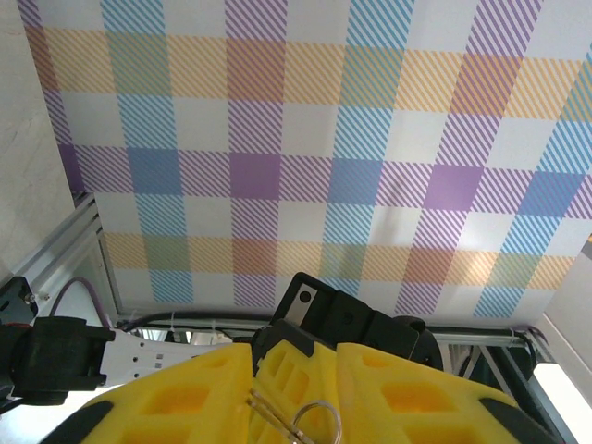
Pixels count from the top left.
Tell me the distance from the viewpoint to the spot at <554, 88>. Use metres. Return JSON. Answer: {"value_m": 0.558}
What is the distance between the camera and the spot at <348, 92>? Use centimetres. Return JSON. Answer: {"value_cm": 56.4}
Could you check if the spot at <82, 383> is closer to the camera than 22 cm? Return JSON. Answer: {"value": false}
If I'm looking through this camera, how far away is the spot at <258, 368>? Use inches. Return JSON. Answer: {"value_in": 5.5}
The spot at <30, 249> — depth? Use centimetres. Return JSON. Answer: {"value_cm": 49.8}
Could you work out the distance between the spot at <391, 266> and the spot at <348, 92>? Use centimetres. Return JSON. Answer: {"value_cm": 36.1}
